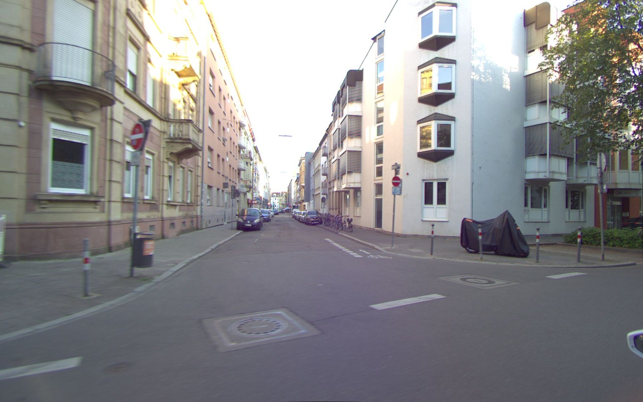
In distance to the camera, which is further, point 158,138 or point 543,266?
point 158,138

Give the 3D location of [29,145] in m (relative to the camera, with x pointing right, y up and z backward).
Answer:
(-7.32, 1.40, -8.21)

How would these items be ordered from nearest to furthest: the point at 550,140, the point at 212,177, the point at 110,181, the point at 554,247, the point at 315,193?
the point at 110,181 → the point at 554,247 → the point at 550,140 → the point at 212,177 → the point at 315,193

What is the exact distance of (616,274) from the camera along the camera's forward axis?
7783mm

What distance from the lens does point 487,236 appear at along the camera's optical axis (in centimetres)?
1153

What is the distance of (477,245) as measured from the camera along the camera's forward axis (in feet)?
35.4

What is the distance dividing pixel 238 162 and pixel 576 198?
34591 millimetres

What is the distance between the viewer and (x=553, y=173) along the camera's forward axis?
61.1 feet

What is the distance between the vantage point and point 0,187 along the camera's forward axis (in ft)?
25.6

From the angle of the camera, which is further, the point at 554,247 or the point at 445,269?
the point at 554,247

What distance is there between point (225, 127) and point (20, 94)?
2432cm

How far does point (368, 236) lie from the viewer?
17710mm

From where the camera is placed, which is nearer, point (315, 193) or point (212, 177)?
point (212, 177)

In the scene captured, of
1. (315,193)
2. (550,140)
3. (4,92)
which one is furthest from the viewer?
(315,193)

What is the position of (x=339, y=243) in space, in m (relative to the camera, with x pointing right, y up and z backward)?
(0.66, -1.68, -14.53)

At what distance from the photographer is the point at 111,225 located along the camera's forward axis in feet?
33.3

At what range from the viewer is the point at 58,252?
8.49 metres

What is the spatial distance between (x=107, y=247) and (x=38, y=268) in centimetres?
289

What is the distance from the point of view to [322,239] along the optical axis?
16354 mm

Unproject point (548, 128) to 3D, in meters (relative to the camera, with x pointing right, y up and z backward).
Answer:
(12.36, 3.96, -18.16)

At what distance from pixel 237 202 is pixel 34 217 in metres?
34.2

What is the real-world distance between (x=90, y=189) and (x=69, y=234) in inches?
54.3

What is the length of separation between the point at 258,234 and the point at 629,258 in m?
15.4
